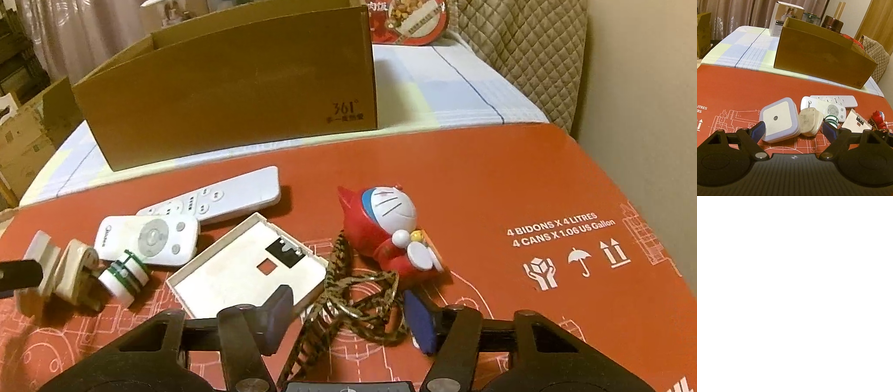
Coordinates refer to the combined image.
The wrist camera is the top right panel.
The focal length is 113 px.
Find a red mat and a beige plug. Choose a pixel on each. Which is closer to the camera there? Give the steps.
Red mat: at (737, 90), depth ≈ 23.3 cm
Beige plug: at (810, 121), depth ≈ 18.5 cm
Comparison: 18.5 < 23.3
Answer: beige plug
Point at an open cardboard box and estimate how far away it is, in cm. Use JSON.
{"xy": [820, 56], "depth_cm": 29.3}
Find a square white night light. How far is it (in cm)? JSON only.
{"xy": [779, 119], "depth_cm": 16.5}
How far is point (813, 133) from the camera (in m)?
0.182
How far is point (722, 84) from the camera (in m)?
0.230
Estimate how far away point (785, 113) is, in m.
0.168
